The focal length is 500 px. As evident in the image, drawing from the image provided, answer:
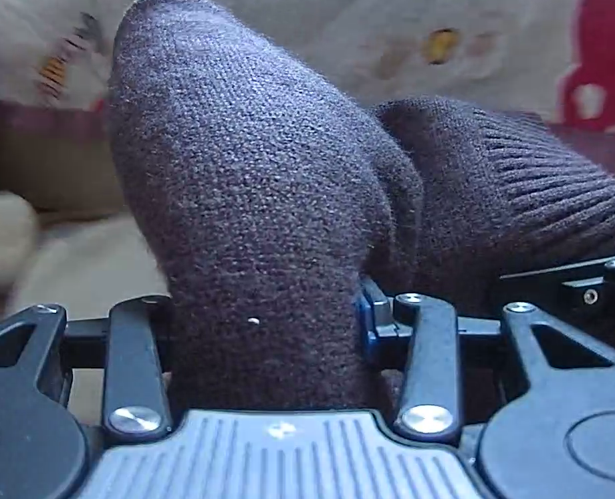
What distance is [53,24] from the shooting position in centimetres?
45.1

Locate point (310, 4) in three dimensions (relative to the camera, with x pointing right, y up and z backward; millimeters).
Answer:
(5, 239, -451)

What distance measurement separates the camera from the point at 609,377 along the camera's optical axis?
74 mm

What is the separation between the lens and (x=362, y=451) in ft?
0.216

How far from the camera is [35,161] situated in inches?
22.69

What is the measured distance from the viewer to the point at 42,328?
8.8cm

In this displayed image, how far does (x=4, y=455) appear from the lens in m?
0.055

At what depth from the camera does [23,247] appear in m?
0.527

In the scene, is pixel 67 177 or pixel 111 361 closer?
pixel 111 361

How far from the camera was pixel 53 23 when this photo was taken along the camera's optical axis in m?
0.450

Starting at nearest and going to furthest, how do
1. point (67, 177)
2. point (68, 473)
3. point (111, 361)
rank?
point (68, 473)
point (111, 361)
point (67, 177)

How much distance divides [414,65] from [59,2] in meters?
0.385

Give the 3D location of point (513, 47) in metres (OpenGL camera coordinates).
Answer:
(0.220, 0.203, -0.462)

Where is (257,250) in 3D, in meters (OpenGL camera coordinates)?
(-0.011, 0.000, -0.108)

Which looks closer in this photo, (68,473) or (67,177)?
(68,473)

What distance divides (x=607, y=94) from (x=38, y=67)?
651 mm

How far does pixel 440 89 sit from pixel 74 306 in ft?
1.508

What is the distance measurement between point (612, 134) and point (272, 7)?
0.412 m

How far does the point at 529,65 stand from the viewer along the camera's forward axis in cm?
47.1

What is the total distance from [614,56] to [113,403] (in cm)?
57.5

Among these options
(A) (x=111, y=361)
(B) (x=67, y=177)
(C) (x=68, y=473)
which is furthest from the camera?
(B) (x=67, y=177)

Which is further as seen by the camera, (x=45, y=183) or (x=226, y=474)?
(x=45, y=183)
